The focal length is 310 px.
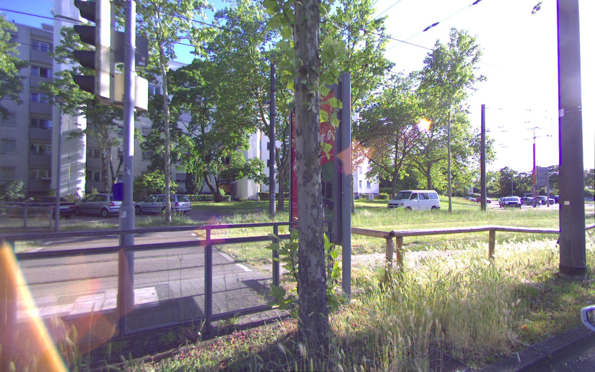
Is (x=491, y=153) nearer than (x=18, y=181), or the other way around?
(x=18, y=181)

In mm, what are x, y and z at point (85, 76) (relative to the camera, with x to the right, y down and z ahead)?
(-2256, -1130, 3218)

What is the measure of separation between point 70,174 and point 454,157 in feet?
132

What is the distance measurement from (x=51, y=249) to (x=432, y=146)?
3538 cm

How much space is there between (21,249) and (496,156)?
4077 centimetres

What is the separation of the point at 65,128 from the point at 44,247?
3075 centimetres

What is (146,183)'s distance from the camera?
35.0m

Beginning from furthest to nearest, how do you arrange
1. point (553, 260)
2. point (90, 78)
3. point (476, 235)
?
point (476, 235) > point (553, 260) > point (90, 78)

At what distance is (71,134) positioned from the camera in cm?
3190

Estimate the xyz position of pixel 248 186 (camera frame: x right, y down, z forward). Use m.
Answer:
(-7.24, -0.19, 43.35)

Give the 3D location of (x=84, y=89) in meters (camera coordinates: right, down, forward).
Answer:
(-2.43, -1.07, 3.44)

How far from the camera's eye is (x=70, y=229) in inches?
423

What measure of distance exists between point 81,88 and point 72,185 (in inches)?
1399

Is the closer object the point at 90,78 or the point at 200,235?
the point at 90,78

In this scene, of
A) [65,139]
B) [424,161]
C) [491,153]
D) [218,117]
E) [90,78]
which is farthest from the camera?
[424,161]

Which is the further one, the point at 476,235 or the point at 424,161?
the point at 424,161

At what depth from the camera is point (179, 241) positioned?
8.63 metres

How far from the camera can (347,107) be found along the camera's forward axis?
12.2 feet

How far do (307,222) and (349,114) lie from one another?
1512mm

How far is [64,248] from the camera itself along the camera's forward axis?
7.56 meters

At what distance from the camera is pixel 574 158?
16.3 feet

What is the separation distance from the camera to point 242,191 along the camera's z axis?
4311 centimetres

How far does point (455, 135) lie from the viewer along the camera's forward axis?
99.8ft
